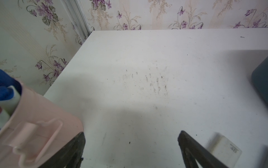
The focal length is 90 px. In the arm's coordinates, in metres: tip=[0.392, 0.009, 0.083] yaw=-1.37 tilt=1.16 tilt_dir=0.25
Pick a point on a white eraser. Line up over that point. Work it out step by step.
White eraser: pixel (224, 149)
Where the gripper would land: (138, 147)
Error right in the image ≈ 0.128 m
Error up in the image ≈ -0.005 m
Image right, in the arm's axes = (cos(yaw), sin(yaw)) = (cos(-1.37), sin(-1.37)) = (0.199, -0.980)
Image up, in the arm's axes = (-sin(yaw), cos(yaw)) = (0.980, 0.199)
Move = error right * image right + error up * image up = 0.128 * (0.199, -0.980) + (-0.005) * (0.980, 0.199) = (0.021, -0.126) m
New position = tip + move = (0.392, 0.009) + (0.021, -0.126) = (0.413, -0.117) m
Length of the move = sqrt(0.021^2 + (-0.126)^2) = 0.128 m
Lined up before the move (within 0.02 m)? 0.128 >= 0.02, so no
